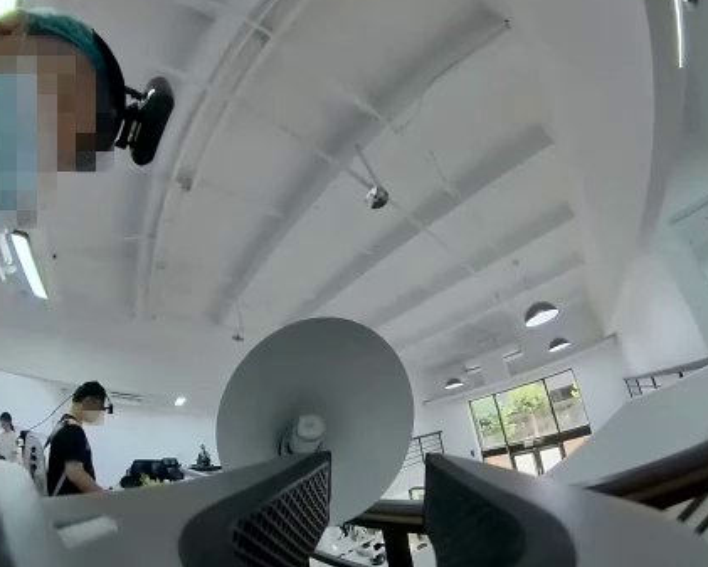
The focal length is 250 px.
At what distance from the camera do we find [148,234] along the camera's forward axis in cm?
282.3

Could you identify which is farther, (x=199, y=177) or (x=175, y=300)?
(x=175, y=300)

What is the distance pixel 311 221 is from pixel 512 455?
8283mm

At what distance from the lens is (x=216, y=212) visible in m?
3.045

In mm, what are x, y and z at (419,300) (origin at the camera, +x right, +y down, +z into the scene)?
(1364, 331, 5189)

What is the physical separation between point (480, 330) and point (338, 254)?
4.726 meters

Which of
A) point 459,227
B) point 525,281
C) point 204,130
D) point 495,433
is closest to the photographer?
point 204,130

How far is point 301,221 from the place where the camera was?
3347 mm

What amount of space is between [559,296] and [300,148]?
6.513 m

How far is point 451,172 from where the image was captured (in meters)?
3.131

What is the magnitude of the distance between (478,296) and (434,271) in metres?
1.519

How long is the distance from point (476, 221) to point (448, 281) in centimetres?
145.6

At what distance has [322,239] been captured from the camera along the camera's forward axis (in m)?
3.805

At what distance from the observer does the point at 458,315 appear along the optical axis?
597.6cm

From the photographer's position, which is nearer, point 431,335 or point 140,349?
point 140,349

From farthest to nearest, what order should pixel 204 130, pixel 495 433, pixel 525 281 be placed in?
1. pixel 495 433
2. pixel 525 281
3. pixel 204 130

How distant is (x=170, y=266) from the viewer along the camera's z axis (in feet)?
11.680

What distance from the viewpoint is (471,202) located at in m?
3.449

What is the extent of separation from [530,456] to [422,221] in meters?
7.523

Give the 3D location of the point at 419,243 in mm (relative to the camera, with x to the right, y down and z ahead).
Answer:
(1048, -670, 4066)

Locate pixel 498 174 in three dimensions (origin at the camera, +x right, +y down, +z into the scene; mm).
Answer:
(1834, -1488, 2980)

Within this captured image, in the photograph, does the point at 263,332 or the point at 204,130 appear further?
the point at 263,332

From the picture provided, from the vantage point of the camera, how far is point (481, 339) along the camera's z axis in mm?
6856
